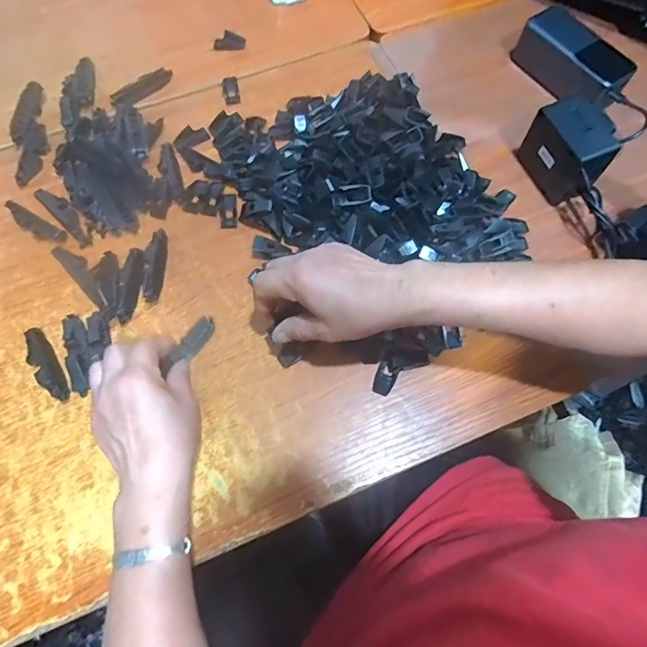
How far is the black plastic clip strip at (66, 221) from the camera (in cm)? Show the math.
Endpoints: (39, 189), (90, 244)
Real size ≈ 8.2 cm
Apparent size = sqrt((90 - 39)^2 + (244 - 189)^2) = 75 px
Focal length ≈ 440 px
Distance = focal length * real size / apparent size = 440 * 8.2 / 75 = 48.1 cm
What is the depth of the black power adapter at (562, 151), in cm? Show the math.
Endpoints: (528, 175), (608, 115)
Real size ≈ 10.3 cm
Apparent size = sqrt((608 - 528)^2 + (175 - 115)^2) = 100 px
Distance = focal length * real size / apparent size = 440 * 10.3 / 100 = 45.3 cm
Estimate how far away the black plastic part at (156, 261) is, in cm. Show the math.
Endpoints: (157, 230), (153, 303)
Real size ≈ 7.5 cm
Apparent size = sqrt((157 - 153)^2 + (303 - 230)^2) = 73 px
Distance = focal length * real size / apparent size = 440 * 7.5 / 73 = 45.2 cm
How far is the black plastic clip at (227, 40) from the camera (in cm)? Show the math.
Endpoints: (213, 41), (246, 41)
Real size ≈ 4.2 cm
Apparent size = 246 - 213 = 33 px
Distance = focal length * real size / apparent size = 440 * 4.2 / 33 = 56.0 cm
